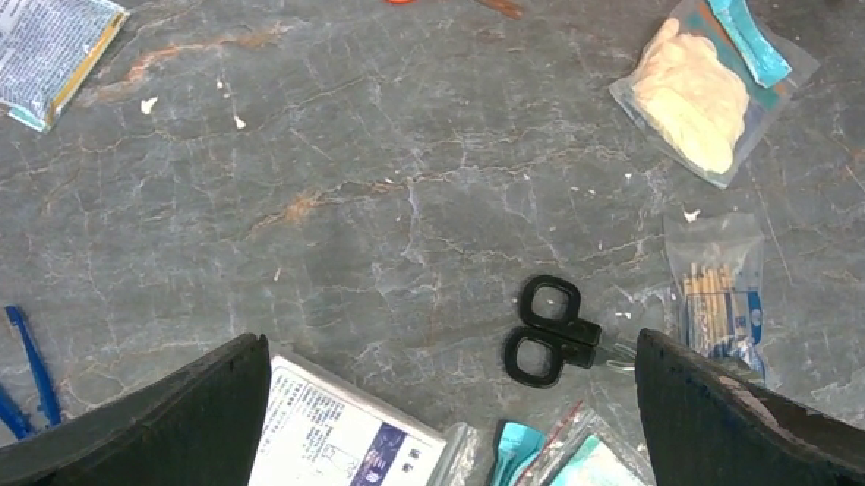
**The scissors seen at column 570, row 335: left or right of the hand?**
right

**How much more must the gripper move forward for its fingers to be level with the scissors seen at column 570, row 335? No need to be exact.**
approx. 11 centimetres

